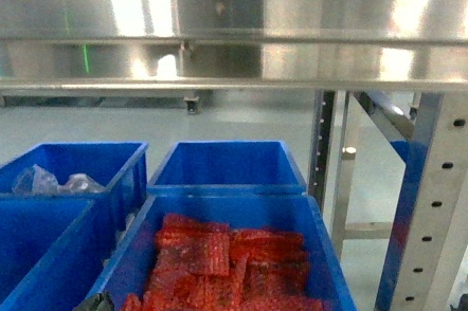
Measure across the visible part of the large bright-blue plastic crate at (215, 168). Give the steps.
True size ≈ 34.5 cm
Endpoints: (158, 168), (298, 168)
Apparent size = 298 - 158 = 140 px
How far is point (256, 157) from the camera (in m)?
1.351
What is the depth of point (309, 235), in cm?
82.8
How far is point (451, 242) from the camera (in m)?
0.520
